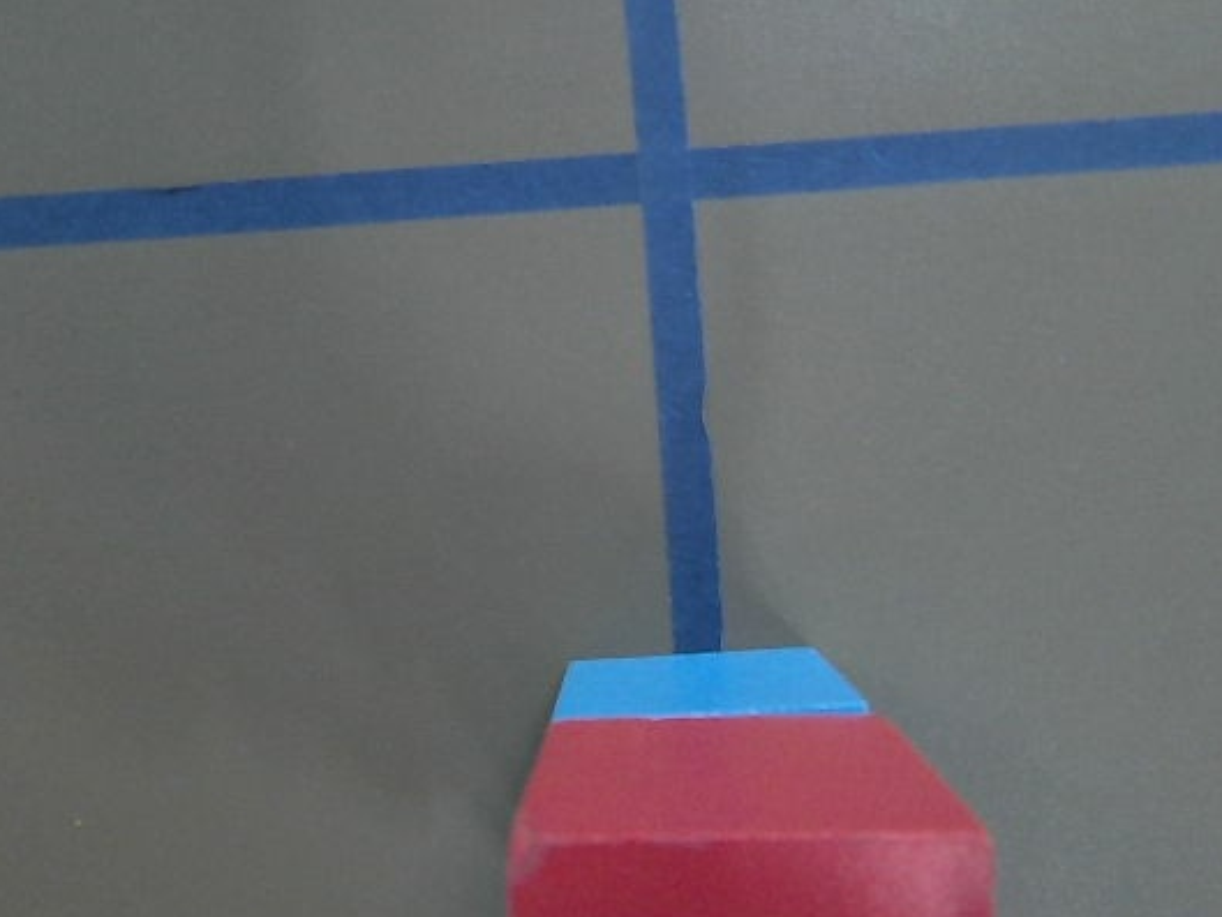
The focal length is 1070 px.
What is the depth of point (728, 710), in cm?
15.8
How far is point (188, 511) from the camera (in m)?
0.207
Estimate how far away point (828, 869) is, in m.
0.111
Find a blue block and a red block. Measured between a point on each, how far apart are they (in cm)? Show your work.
Blue block: at (754, 680), depth ≈ 18.0 cm
Red block: at (712, 865), depth ≈ 11.0 cm
Offset in the image plane ≈ 1.2 cm
Depth offset = 18.0 − 11.0 = 7.0 cm
Straight-line distance = √(offset in the image plane² + depth offset²) = √(1.2² + 7.0²) = 7.1 cm
